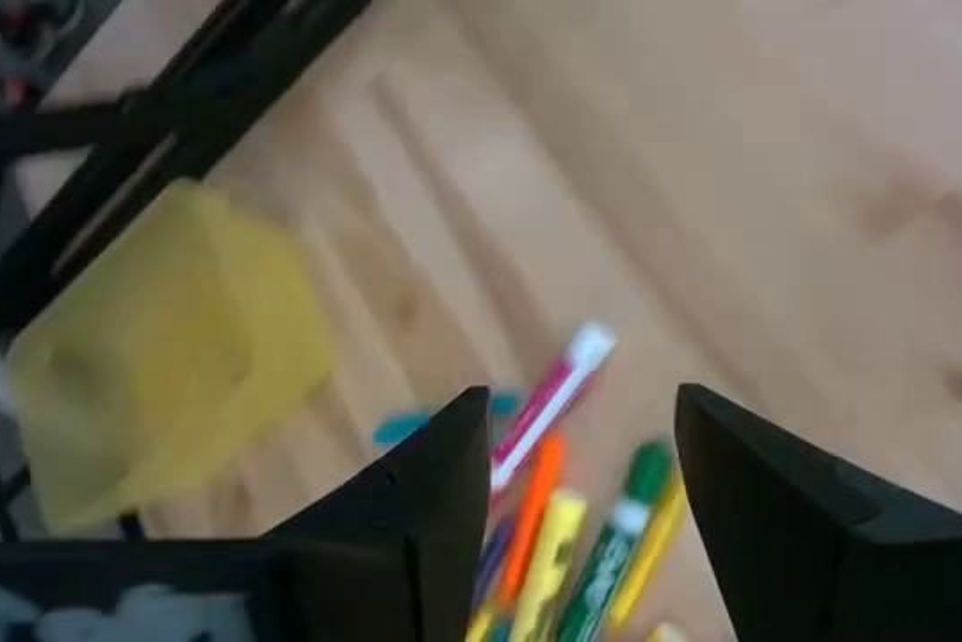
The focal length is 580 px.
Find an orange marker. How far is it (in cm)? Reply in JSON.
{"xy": [553, 446], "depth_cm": 28.5}
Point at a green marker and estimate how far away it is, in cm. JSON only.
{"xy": [647, 478], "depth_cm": 26.4}
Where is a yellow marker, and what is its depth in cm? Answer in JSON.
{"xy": [537, 612], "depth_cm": 27.5}
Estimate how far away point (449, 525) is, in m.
0.073
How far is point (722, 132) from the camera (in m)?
0.273
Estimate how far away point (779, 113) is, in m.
0.264
